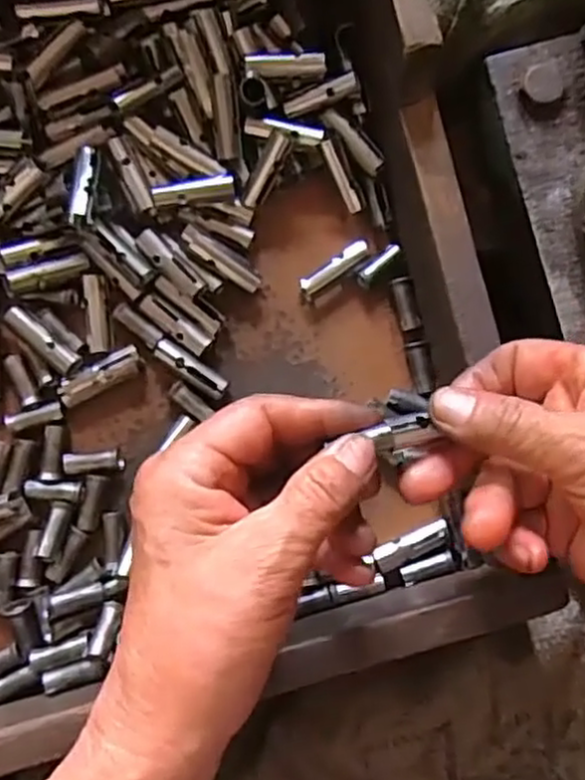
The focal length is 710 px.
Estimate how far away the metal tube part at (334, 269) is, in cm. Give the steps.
Edges: (300, 292), (368, 243)
True size ≈ 4.0 cm
Size in the image = √((368 - 300)² + (292 - 243)²) = 84 px
Distance from the camera = focal length × true size / size in the image = 710 × 4.0 / 84 = 33.8 cm
